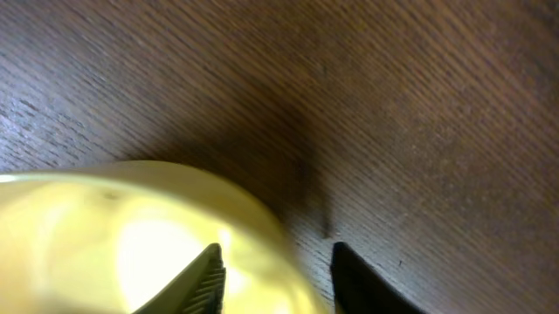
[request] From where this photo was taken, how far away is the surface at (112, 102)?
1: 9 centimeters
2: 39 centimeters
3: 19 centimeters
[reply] 1
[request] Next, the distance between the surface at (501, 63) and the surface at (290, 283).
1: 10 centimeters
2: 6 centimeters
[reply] 1
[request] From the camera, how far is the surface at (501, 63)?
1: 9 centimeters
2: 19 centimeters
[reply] 1
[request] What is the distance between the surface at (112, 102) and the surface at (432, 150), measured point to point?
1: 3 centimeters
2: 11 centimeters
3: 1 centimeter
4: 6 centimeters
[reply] 2
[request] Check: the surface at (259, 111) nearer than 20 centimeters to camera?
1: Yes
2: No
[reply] 1
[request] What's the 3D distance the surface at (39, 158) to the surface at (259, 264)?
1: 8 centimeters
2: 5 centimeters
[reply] 1
